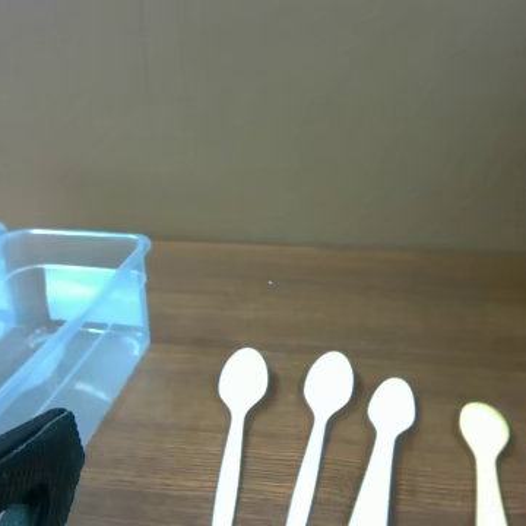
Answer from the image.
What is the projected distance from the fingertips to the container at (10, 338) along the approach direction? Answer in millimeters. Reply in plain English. Looking down the gripper's axis, the fingertips are behind the container at (10, 338) by 288 millimeters.
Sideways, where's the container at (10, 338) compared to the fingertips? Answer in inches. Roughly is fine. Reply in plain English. The sideways correction needed to align the end effector with the container at (10, 338) is 11 inches left.
